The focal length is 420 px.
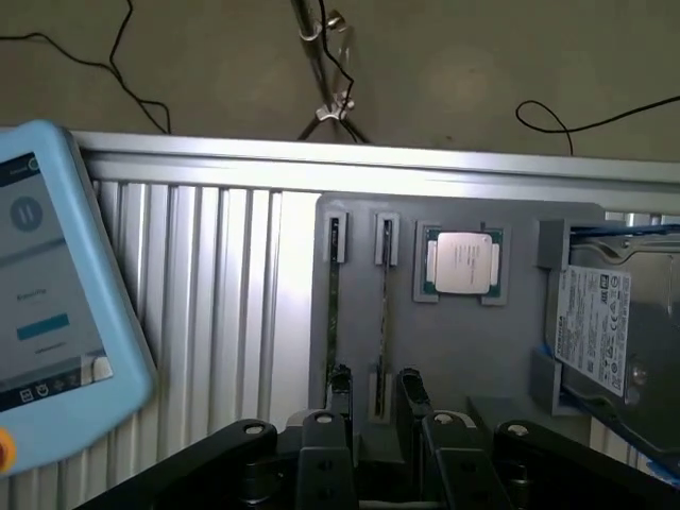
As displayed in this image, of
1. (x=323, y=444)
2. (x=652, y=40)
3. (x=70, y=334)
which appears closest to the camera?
(x=323, y=444)

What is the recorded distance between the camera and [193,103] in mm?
1127

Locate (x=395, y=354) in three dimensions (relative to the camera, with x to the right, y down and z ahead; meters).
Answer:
(0.041, 0.069, 0.304)

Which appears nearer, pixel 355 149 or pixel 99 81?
pixel 355 149

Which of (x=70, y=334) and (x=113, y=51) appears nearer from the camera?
(x=70, y=334)

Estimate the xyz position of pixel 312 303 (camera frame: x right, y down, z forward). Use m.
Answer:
(-0.019, 0.032, 0.309)

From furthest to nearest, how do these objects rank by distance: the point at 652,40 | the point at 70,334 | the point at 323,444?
the point at 652,40, the point at 70,334, the point at 323,444

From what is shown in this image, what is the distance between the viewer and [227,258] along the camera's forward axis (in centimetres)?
31.4

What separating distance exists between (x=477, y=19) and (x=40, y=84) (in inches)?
47.40

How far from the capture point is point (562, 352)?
10.42 inches

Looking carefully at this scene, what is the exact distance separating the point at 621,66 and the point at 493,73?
337 millimetres

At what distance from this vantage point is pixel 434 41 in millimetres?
1109

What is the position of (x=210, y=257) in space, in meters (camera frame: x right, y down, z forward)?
(-0.097, -0.002, 0.315)

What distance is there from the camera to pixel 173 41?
112.4 cm

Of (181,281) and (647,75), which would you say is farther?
(647,75)

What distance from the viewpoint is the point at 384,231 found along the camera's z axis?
0.939 ft

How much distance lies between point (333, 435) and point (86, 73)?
1365 mm

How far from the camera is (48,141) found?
0.893 feet

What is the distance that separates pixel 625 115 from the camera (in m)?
1.098

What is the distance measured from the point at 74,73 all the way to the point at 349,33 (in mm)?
760

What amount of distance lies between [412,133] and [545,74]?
38.7cm

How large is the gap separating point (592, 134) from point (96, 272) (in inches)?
48.26

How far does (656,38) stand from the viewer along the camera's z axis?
1093mm
